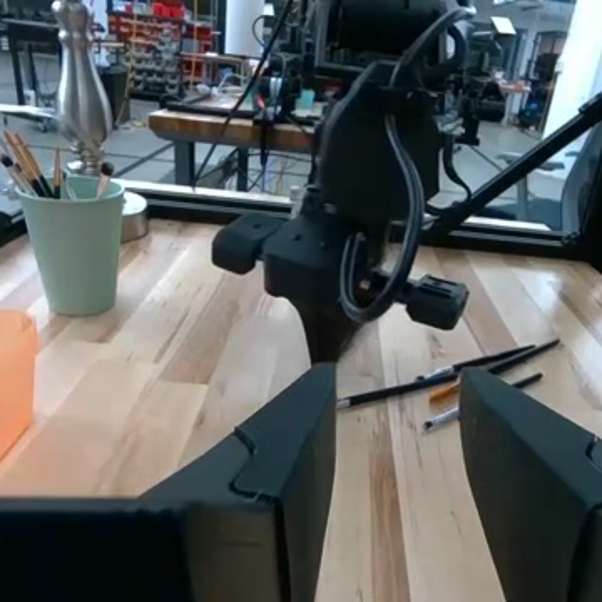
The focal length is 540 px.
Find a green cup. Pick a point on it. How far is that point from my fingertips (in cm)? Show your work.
Where the fingertips would meet: pixel (405, 403), depth ~ 11.0 cm
Green cup: pixel (74, 224), depth ~ 43.4 cm
Forward = object depth - fingertip depth = 43.4 - 11.0 = 32.4 cm
Right of the fingertips ~ -23.6 cm
Down from the fingertips ~ -8.6 cm
Distance = sqrt(forward**2 + right**2 + down**2) = sqrt(32.4**2 + (-23.6)**2 + (-8.6)**2) = 41.0 cm
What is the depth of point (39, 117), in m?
0.608
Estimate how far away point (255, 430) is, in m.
0.078
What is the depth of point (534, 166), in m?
0.728
